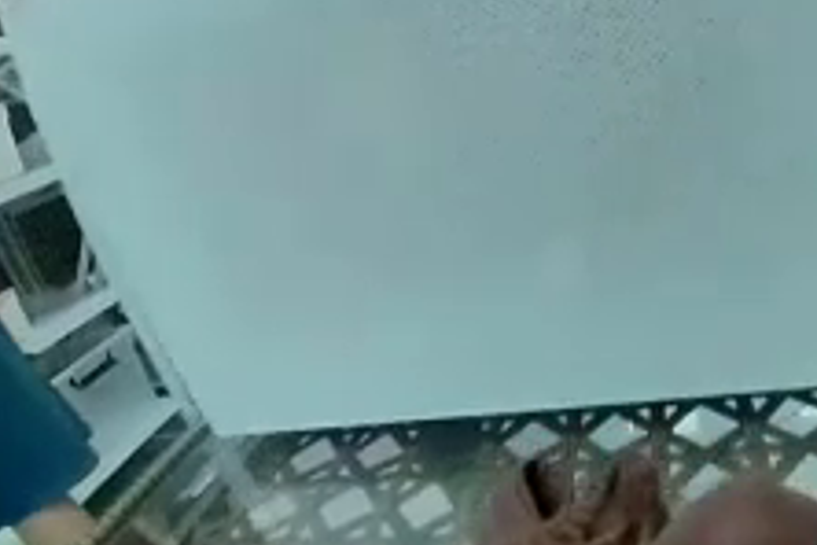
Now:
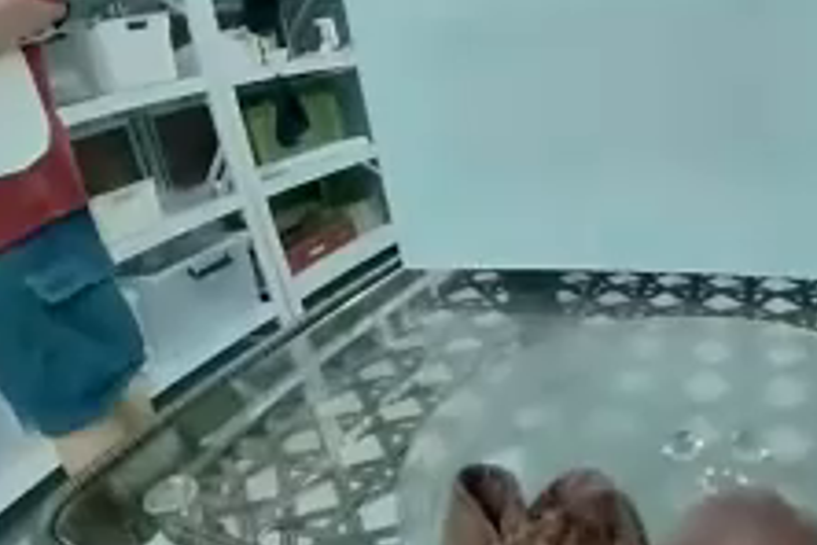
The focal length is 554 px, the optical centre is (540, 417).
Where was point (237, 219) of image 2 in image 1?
[115, 314]
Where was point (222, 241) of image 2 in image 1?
[103, 340]
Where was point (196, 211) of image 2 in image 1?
[70, 313]
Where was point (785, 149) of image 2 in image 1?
[800, 172]
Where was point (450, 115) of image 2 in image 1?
[204, 202]
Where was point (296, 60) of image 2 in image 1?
hidden
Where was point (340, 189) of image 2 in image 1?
hidden
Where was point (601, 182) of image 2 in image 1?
[471, 275]
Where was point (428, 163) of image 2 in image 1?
[194, 284]
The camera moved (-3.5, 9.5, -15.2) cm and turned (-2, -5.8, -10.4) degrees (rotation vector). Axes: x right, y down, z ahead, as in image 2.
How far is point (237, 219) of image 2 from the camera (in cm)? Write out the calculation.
Match in image 1: (115, 314)
Lens distortion: too large to triangulate
Estimated depth ≈ 187.5 cm
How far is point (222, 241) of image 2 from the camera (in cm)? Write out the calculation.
Match in image 1: (103, 340)
Lens distortion: too large to triangulate
Estimated depth ≈ 171.1 cm
